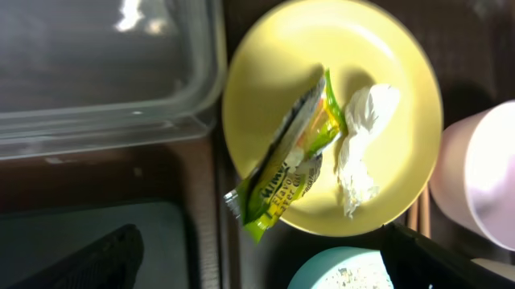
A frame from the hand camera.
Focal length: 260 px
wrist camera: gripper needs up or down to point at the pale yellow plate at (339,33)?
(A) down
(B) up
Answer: B
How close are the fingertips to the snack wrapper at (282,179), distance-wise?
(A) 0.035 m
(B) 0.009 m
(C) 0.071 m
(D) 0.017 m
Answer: C
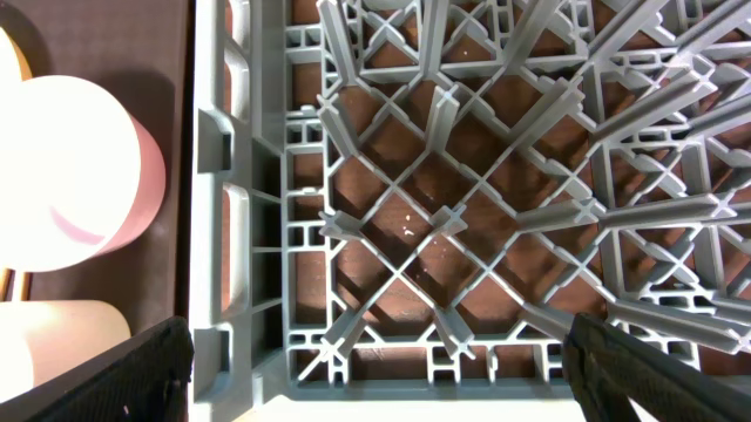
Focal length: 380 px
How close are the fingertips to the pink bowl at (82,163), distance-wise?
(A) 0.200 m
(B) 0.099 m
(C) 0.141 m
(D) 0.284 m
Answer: D
